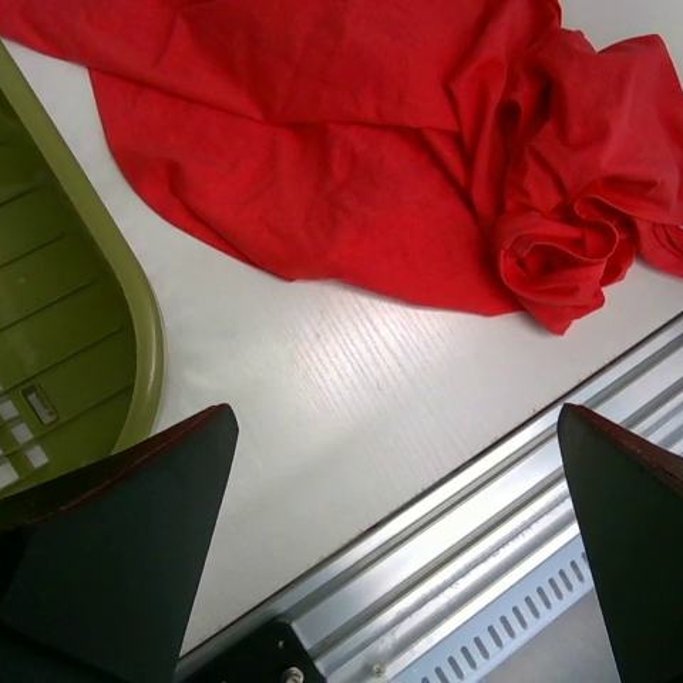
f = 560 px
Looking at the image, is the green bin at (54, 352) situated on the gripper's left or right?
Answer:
left
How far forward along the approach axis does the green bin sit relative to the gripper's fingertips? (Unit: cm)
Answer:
approx. 12.2 centimeters
